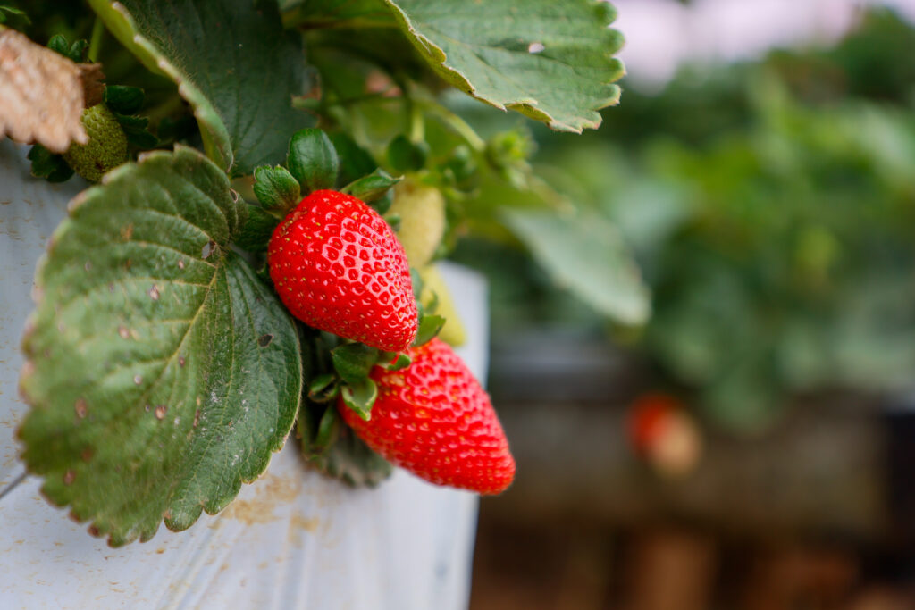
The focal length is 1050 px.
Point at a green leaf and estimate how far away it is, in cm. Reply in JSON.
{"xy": [154, 353], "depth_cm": 20.2}
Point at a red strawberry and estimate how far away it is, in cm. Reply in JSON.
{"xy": [436, 422], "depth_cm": 25.2}
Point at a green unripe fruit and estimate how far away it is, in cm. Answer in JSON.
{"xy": [419, 221], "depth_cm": 26.9}
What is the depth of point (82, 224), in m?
0.187
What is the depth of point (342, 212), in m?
0.230
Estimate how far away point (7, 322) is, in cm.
22.0
